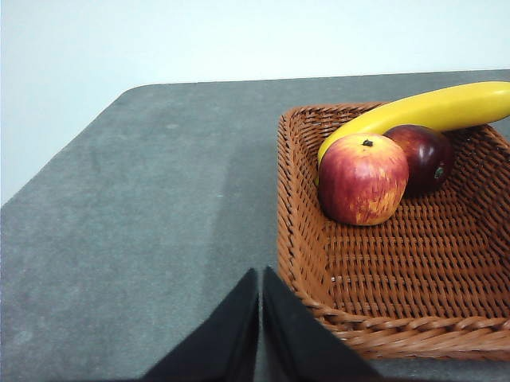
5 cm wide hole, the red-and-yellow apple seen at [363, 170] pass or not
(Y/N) N
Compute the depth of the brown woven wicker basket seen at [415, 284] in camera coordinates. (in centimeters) 25.5
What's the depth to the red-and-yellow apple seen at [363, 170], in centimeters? 27.0
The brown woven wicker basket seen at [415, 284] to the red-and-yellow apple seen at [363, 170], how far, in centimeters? 8.8
